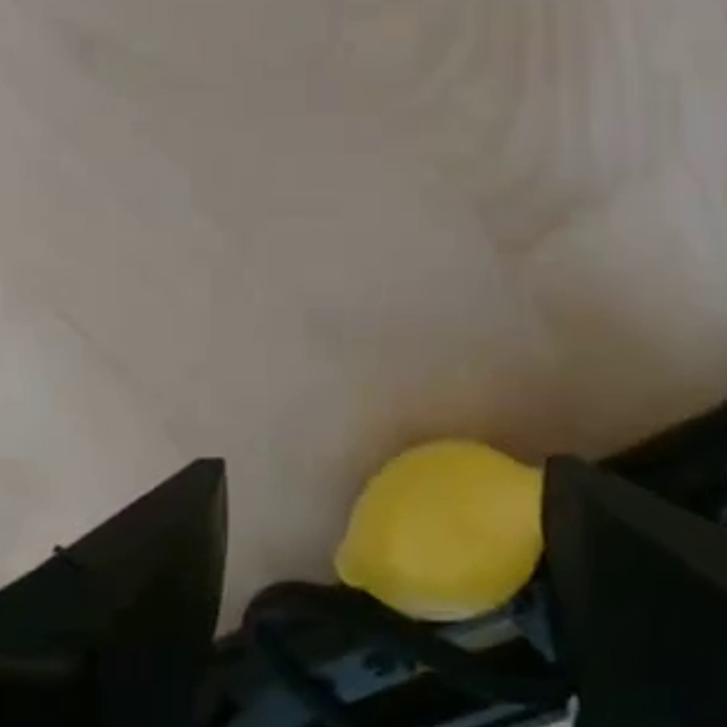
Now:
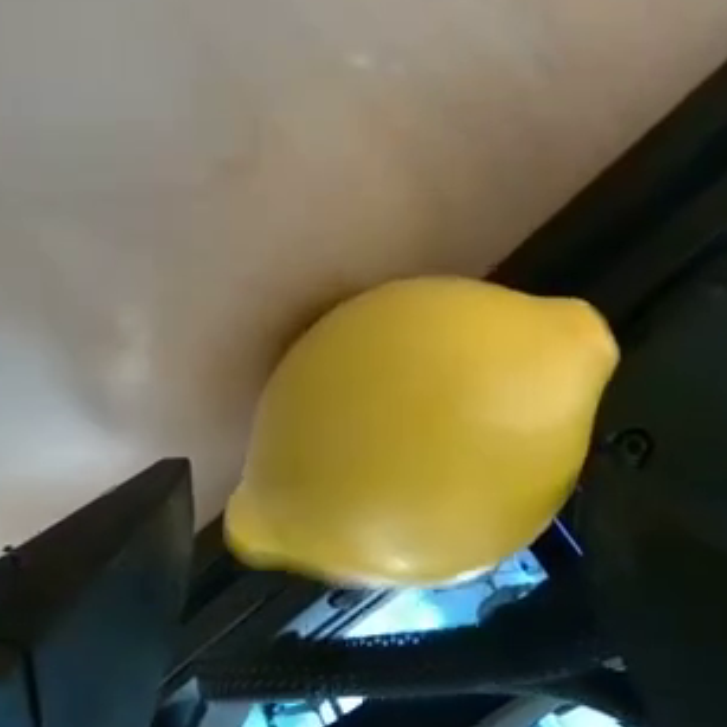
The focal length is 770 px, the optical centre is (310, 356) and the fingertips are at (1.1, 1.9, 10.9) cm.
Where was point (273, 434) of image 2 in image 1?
[365, 512]
